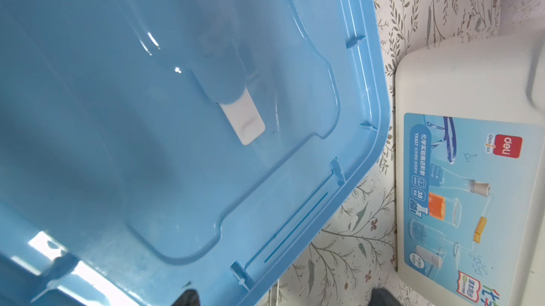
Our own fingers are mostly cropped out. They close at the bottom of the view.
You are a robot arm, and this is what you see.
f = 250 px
To have my jaws aim straight at the blue lid, which way in my camera view: up or down?
Up

Find the left/right offset of the blue lid relative to the tips of the gripper.
Left 5.5 centimeters

how far ahead of the gripper tips is the blue lid along its axis
Around 5.9 centimeters

